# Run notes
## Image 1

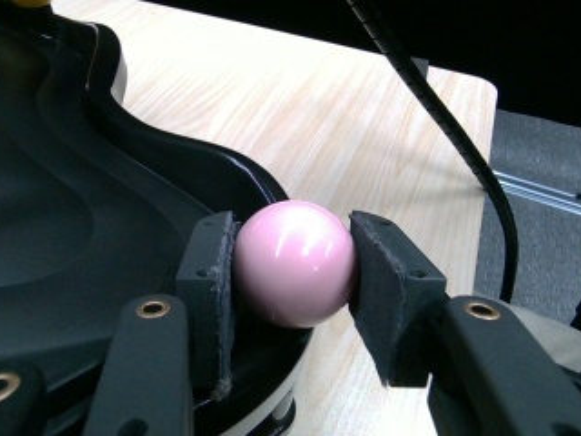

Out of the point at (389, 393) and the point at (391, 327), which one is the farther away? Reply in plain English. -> The point at (389, 393) sits farther back.
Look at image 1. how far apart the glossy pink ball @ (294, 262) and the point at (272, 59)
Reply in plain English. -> roughly 0.40 m
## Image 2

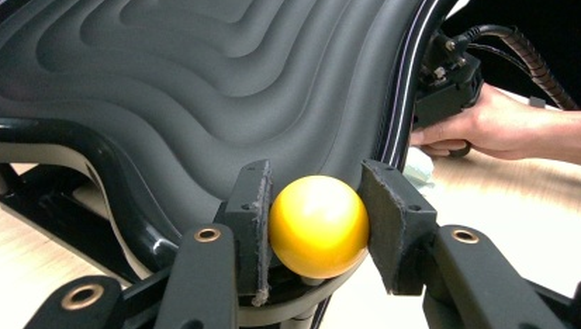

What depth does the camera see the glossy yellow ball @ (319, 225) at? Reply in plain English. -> 0.08 m from the camera.
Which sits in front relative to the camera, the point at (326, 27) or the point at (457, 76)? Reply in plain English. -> The point at (326, 27) is nearer.
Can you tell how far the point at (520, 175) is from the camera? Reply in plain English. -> Maybe 0.34 m.
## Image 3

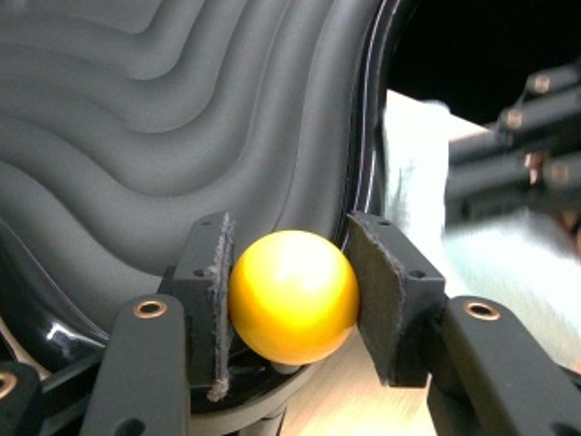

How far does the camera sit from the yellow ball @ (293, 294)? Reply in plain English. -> Estimated at 0.08 m.
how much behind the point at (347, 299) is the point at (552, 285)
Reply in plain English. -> Around 0.07 m deeper.
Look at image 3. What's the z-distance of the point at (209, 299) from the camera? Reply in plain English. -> Looks like 0.07 m.
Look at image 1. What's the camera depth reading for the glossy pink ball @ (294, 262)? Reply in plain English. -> Approximately 0.09 m.
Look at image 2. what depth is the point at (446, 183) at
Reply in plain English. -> That's 0.32 m.
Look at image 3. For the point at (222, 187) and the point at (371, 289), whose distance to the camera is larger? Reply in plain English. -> The more distant is the point at (222, 187).
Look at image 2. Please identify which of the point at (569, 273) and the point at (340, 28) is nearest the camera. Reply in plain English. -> The point at (340, 28) is closer to the camera.
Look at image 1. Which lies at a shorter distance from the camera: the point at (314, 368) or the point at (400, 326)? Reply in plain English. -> The point at (400, 326) is the nearer one.
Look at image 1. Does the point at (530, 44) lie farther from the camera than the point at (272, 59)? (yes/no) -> yes
